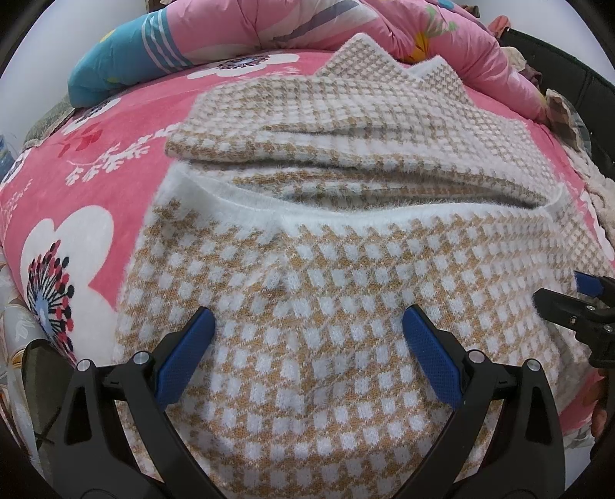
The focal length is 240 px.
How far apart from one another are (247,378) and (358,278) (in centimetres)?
6.7

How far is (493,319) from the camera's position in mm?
89

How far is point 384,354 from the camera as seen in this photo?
0.094m

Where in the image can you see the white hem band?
[385,215]

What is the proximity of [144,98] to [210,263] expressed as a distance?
0.469 meters

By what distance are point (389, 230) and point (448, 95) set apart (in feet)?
0.966

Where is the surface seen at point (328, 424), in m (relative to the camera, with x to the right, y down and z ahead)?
(0.008, 0.077, 0.080)

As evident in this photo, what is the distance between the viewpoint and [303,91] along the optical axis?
0.613ft

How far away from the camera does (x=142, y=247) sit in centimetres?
10.3

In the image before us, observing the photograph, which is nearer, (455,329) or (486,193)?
(455,329)

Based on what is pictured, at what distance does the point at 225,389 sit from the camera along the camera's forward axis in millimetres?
82

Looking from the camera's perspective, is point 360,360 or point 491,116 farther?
point 491,116

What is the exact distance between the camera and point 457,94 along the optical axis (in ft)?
0.796

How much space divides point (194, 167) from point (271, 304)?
108 millimetres

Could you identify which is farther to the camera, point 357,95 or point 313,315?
point 357,95

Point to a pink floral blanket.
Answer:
(97, 173)

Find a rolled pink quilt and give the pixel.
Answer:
(270, 23)

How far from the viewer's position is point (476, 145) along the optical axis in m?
0.166

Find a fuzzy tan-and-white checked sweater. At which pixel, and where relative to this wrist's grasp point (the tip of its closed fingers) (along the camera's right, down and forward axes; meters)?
[327, 269], offset (0.009, -0.023, -0.023)

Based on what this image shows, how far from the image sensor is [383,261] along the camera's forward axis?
0.357 ft

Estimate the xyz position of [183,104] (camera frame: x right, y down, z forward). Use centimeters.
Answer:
(-17.3, -19.3, 25.1)
